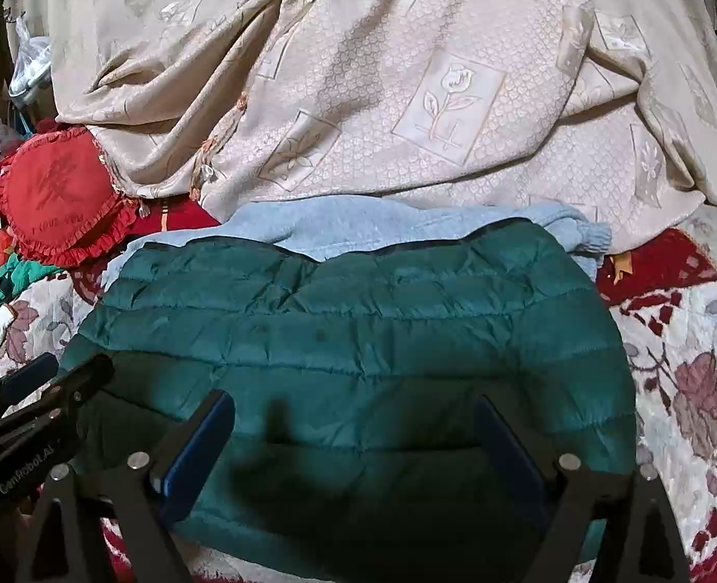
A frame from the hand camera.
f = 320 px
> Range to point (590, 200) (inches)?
It's about 14.3 inches away.
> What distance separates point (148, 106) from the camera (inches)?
Point (148, 106) sits about 15.6 inches away.
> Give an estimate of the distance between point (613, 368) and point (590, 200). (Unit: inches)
~13.9 inches
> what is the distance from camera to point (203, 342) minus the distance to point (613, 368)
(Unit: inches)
Roughly 1.9 inches farther from the camera.
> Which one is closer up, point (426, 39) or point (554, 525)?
Point (554, 525), I think.
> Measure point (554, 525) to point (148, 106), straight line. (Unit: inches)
Somewhere around 25.9 inches.
